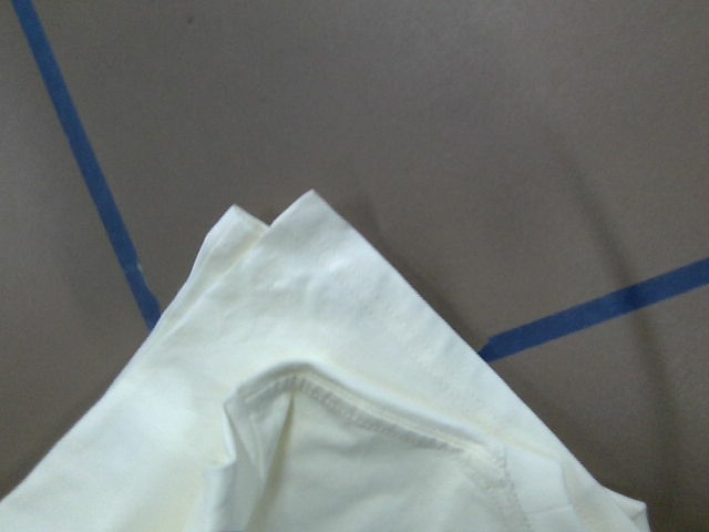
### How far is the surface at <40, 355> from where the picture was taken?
25.0cm

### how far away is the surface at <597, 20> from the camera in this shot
20.2cm

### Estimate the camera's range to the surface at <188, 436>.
22.4cm

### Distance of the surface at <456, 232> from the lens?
21.4cm

